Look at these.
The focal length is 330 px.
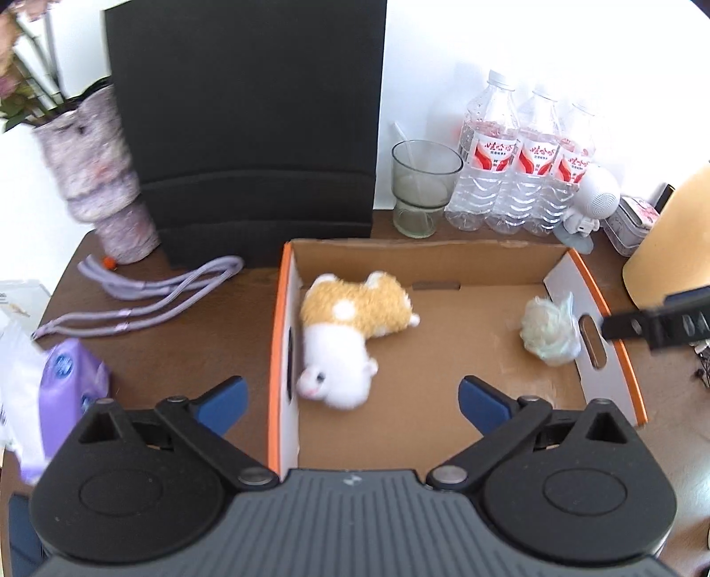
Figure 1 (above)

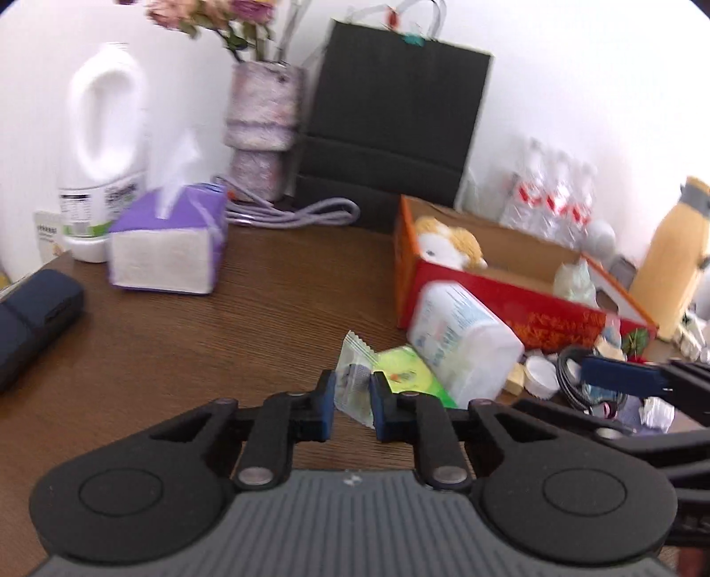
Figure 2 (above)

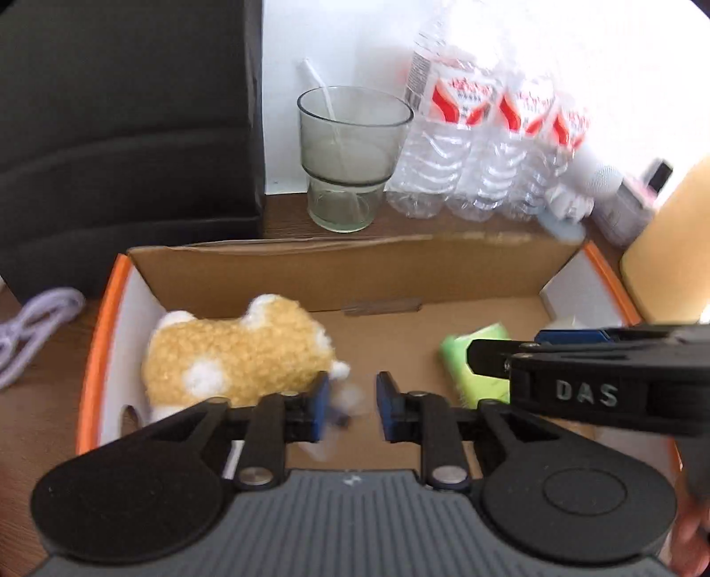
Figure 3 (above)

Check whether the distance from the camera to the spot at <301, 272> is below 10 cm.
No.
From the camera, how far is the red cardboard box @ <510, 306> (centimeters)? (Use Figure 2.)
27.8 cm from the camera.
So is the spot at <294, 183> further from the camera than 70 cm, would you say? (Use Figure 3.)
No.
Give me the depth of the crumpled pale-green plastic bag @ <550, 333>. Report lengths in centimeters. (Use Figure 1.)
Close to 29.5 cm.
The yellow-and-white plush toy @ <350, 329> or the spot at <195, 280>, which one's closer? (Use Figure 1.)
The yellow-and-white plush toy @ <350, 329>, it seems.
